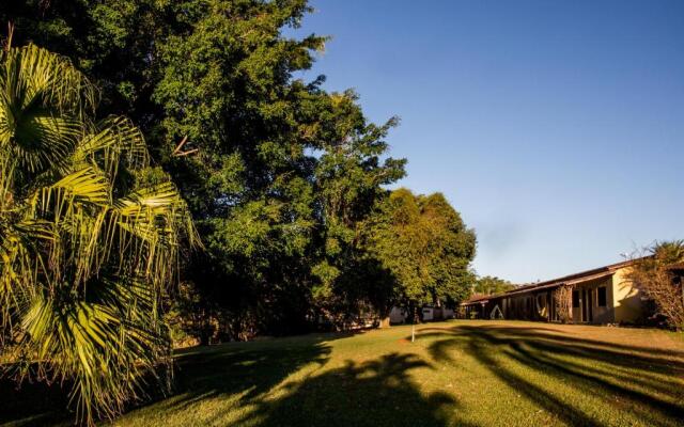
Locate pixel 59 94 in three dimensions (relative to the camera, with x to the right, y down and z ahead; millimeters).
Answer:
(-2920, -1231, 5156)

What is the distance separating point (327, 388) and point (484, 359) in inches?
191

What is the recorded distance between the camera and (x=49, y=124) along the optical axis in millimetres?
5152

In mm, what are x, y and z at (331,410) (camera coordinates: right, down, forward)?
(-183, 3561, 9016)

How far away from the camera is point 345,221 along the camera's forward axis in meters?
29.8

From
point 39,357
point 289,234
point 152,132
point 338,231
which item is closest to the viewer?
point 39,357

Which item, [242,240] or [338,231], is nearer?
[242,240]

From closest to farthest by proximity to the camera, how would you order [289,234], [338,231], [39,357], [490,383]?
[39,357] → [490,383] → [289,234] → [338,231]

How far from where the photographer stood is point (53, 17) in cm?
1251

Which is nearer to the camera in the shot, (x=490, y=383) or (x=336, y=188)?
(x=490, y=383)

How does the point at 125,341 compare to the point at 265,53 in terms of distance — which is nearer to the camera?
the point at 125,341

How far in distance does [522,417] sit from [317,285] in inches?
703

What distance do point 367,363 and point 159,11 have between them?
11.5m

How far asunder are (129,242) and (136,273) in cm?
50

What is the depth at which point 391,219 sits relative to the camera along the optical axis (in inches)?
1190

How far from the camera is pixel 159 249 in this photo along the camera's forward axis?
5246mm

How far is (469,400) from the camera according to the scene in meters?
9.06

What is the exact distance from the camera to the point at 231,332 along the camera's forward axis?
29.3 meters

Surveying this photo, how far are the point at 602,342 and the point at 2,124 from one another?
1652 centimetres

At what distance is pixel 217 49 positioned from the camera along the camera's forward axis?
1351 cm

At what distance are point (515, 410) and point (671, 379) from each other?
3711 mm

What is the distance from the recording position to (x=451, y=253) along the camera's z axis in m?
37.7

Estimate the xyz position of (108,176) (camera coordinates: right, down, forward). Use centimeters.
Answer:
(-253, -40, 541)
